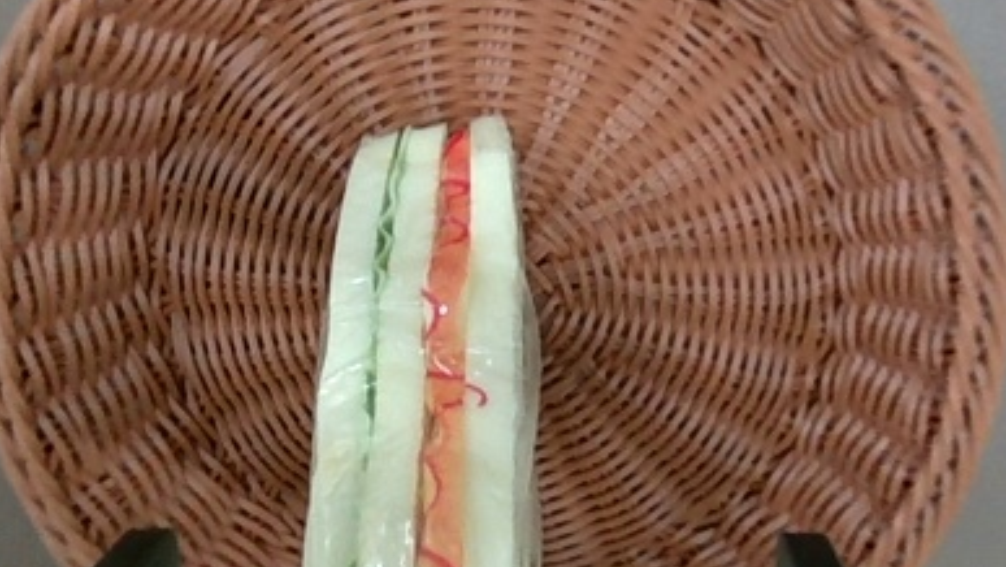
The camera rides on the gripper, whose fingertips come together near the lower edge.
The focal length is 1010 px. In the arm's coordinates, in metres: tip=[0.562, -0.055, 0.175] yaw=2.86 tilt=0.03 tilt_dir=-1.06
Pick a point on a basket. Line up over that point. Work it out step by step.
Basket: pixel (760, 237)
Spot straight below the gripper: (517, 383)
Gap right in the picture ≈ 0.072 m
Gap up in the picture ≈ 0.025 m
Picture right, in the arm's axes = (cos(yaw), sin(yaw)) = (cos(2.86), sin(2.86)) = (-0.961, 0.278)
Picture up, in the arm's axes = (-sin(yaw), cos(yaw)) = (-0.278, -0.961)
Move = gap right × picture right + gap up × picture up = 0.072 × (-0.961, 0.278) + 0.025 × (-0.278, -0.961) = (-0.076, -0.004) m
Goal = tip + move = (0.562, -0.055) + (-0.076, -0.004) = (0.486, -0.059) m
Length of the move = √((-0.076)² + (-0.004)²) = 0.076 m
Lined up before moving (within 0.02 m)? 0.076 ≥ 0.02, so no
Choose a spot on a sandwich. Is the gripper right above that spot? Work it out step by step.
Sandwich: pixel (422, 417)
Spot straight below the gripper: (517, 383)
Gap right in the picture ≈ -0.023 m
Gap up in the picture ≈ -0.004 m
Picture right, in the arm's axes = (cos(yaw), sin(yaw)) = (cos(2.86), sin(2.86)) = (-0.961, 0.278)
Picture up, in the arm's axes = (-sin(yaw), cos(yaw)) = (-0.278, -0.961)
Move = gap right × picture right + gap up × picture up = -0.023 × (-0.961, 0.278) + (-0.004) × (-0.278, -0.961) = (0.023, -0.003) m
Goal = tip + move = (0.562, -0.055) + (0.023, -0.003) = (0.585, -0.058) m
Length of the move = √(0.023² + (-0.003)²) = 0.023 m
Lined up (within 0.02 m)? 0.023 ≥ 0.02, so no
